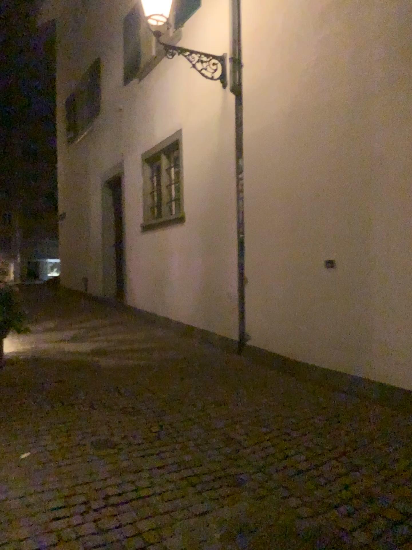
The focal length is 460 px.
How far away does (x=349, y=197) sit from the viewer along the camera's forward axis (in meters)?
4.29

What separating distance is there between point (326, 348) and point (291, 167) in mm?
1928

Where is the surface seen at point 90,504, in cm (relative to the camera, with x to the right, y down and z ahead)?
(-63, 128, 251)

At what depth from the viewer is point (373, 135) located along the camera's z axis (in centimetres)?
404

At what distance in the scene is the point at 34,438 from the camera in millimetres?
3326

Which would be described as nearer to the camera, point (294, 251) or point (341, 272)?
point (341, 272)

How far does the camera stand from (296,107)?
4.88 meters

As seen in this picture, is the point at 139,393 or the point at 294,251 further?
the point at 294,251

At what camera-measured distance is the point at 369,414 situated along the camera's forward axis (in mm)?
3695

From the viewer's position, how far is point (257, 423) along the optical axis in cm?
366

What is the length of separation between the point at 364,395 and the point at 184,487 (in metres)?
2.05

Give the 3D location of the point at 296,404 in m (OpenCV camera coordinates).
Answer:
(0.79, 1.17, 4.02)

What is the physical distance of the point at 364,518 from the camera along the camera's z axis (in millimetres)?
2455

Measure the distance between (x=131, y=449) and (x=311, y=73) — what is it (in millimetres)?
3902

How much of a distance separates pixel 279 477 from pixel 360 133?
2.99 metres

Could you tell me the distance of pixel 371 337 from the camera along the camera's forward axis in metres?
4.11

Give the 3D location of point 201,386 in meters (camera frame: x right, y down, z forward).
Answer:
(-0.03, 1.17, 4.57)

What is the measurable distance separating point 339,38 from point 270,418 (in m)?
3.53

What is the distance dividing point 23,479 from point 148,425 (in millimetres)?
1091

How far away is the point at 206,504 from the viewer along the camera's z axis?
8.34 feet
